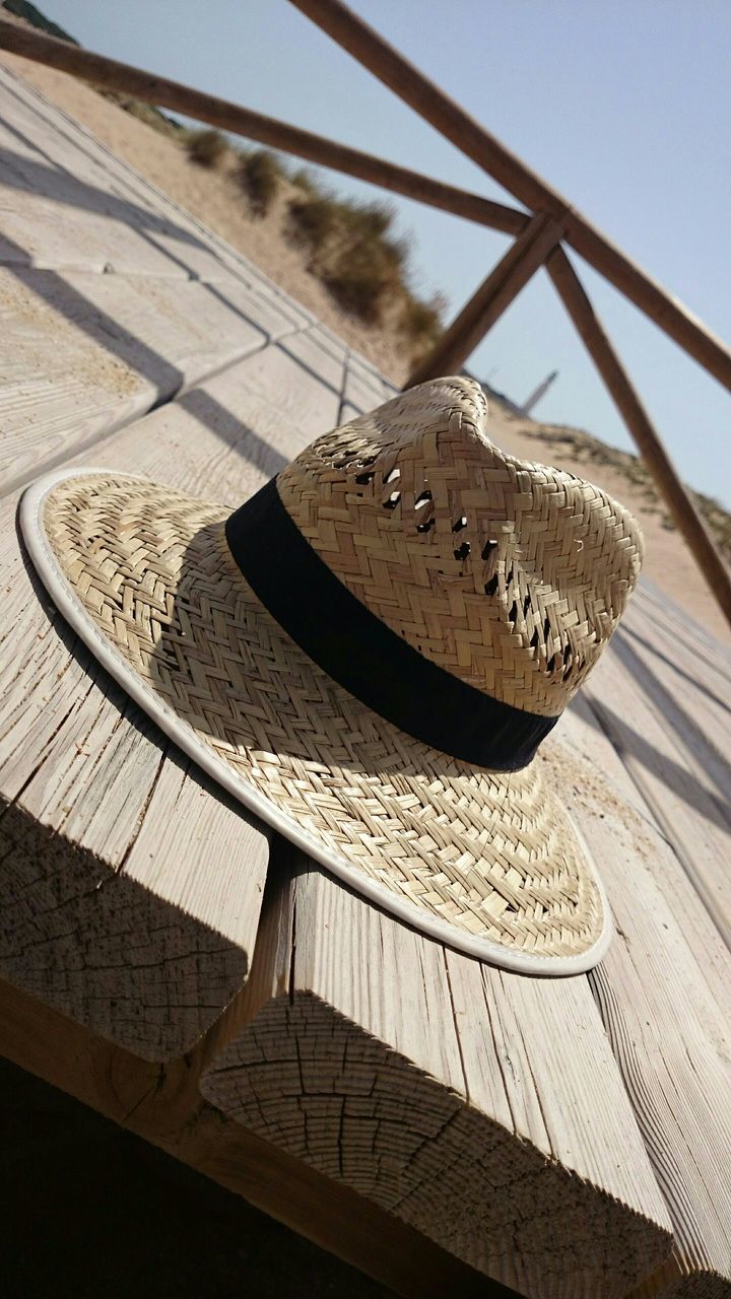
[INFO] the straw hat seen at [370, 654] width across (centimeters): 31
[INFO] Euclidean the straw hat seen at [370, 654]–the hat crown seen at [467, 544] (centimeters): 6
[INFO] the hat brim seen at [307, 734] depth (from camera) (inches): 22
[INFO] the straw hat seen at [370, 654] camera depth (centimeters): 59
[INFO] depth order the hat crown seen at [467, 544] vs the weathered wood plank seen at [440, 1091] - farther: hat crown
